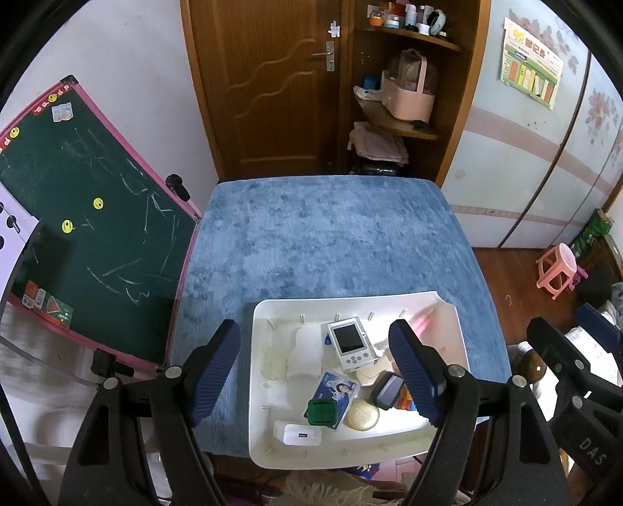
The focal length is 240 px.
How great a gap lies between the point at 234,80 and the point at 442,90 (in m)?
1.074

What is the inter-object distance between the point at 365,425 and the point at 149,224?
25.94 inches

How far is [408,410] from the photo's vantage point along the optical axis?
29.4cm

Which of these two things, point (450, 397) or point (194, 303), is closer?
point (450, 397)

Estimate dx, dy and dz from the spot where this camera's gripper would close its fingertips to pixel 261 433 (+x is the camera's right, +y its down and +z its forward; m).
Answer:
(-0.072, 0.211, 0.141)

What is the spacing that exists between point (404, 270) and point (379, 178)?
0.306 meters

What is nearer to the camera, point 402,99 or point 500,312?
point 402,99

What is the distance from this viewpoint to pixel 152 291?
1.647 ft

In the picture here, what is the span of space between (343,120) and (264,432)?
4.822 feet

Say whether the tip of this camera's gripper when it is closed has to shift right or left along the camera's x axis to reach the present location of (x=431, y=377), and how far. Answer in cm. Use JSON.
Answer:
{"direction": "right", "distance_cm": 4.3}

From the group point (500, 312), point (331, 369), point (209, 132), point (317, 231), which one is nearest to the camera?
point (331, 369)

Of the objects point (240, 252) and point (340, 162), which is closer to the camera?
point (240, 252)

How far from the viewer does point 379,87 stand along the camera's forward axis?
1008 mm

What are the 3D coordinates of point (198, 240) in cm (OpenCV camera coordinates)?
(-26.5, -4.6, 51.2)

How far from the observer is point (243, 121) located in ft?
4.098

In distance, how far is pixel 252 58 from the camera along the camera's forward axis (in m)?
0.915

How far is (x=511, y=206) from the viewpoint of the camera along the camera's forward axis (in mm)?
990

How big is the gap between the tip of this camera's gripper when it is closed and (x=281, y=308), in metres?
0.234

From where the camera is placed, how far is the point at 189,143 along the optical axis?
108.8cm

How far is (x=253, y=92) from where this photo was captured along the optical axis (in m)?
1.095

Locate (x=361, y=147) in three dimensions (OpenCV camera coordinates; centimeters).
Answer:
(24.3, -56.3, 108.7)

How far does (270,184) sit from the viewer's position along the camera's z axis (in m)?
0.620

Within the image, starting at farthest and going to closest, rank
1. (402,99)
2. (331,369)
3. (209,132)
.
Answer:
(209,132) → (402,99) → (331,369)

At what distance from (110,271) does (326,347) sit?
0.485m

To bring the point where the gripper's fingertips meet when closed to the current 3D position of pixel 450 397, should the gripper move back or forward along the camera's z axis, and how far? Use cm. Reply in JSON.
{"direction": "back", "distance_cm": 6.8}

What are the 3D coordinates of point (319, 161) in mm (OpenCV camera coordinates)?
(44, -666, 1515)

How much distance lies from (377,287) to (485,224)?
45.68 inches
